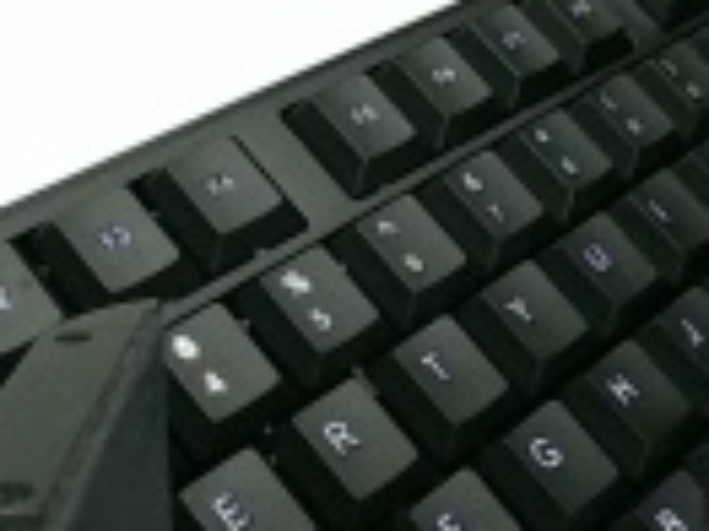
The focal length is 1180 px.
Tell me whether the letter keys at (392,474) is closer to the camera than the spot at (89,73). Yep
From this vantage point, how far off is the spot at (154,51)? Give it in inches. 8.4 in
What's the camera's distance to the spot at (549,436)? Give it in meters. 0.165 m
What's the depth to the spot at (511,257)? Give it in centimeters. 18.5 cm
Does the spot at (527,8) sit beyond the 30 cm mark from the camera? Nope
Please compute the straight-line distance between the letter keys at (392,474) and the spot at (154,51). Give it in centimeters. 9.7 cm
